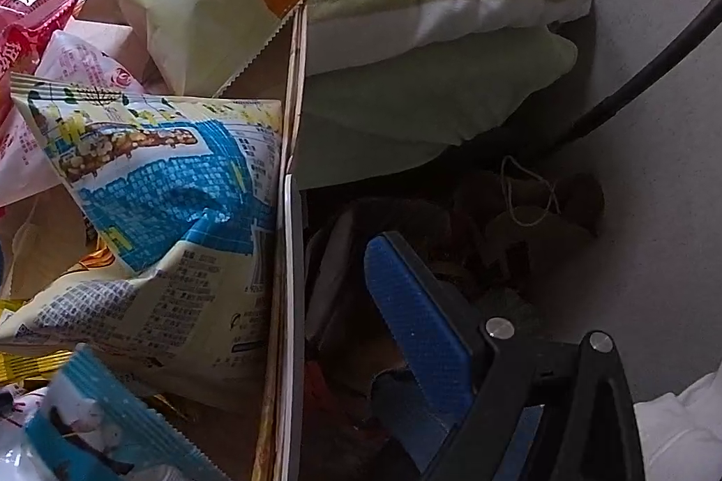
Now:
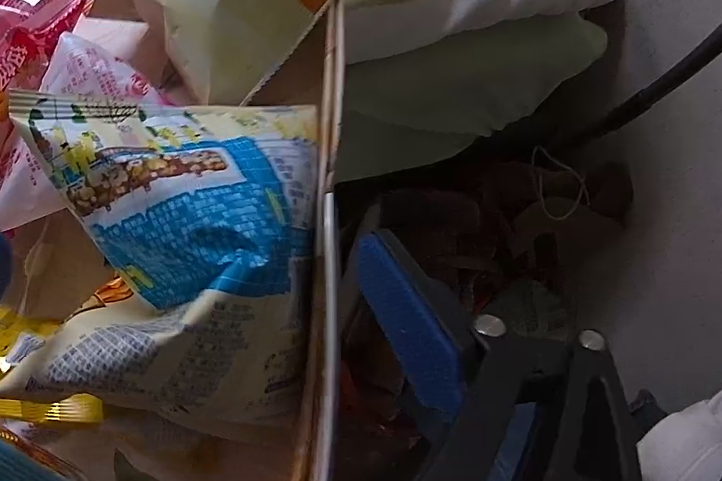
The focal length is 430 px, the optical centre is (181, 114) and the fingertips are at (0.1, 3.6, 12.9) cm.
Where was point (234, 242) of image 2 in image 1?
[201, 202]
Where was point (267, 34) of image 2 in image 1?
[238, 35]
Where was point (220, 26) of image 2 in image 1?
[197, 26]
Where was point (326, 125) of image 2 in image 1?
[288, 115]
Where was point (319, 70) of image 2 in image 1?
[284, 69]
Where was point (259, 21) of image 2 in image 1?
[232, 23]
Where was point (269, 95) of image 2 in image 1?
[238, 90]
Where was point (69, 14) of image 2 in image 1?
[60, 15]
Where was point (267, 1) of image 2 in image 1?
[239, 6]
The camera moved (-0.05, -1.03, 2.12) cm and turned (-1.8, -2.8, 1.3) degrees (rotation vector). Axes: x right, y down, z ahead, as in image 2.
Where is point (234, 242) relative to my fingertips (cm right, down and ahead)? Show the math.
Match in image 1: (201, 202)
Lens distortion: small
Without the rotation = (201, 202) rotated by (1.8, 2.8, -1.3) degrees = (224, 188)
Disparity in y = 188 − 242 = -54 px
Pixels from centre = 188 − 114 = 74 px
Depth = (focal length × move down − pixels from centre × move ahead) / disparity = (430 × (-1.03) − 74 × 2.12) / (-54) = (-442.9 − 156.88) / (-54) = -599.78 / (-54) = 11.1 cm
Right of the camera = (x − centre x) × depth / focal length = (234 − 181) × 11.1 / 430 = 1.4 cm
Down from the camera = (y − centre y) × depth / focal length = (242 − 114) × 11.1 / 430 = 3.3 cm
From the fingertips = (right, down, depth) − fingertips = (1.4, 3.3, 11.1) − (0.1, 3.6, 12.9) = (1.3, -0.3, -1.8) cm
Between the fingers? yes
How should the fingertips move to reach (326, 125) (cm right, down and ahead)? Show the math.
Match in image 1: (288, 115)
Lens distortion: small
Without the rotation = (288, 115) rotated by (1.8, 2.8, -1.3) degrees = (311, 99)
Disparity in y = 99 − 125 = -26 px
Pixels from centre = 99 − 114 = -15 px
Depth = (focal length × move down − pixels from centre × move ahead) / disparity = (430 × (-1.03) − (-15) × 2.12) / (-26) = (-442.9 − (-31.8)) / (-26) = -411.1 / (-26) = 15.8 cm
Right of the camera ≈ 5.6 cm
Down from the camera ≈ 0.4 cm
From the fingertips = (right, down, depth) − fingertips = (5.6, 0.4, 15.8) − (0.1, 3.6, 12.9) = (5.5, -3.2, 2.9) cm
Between the fingers? no
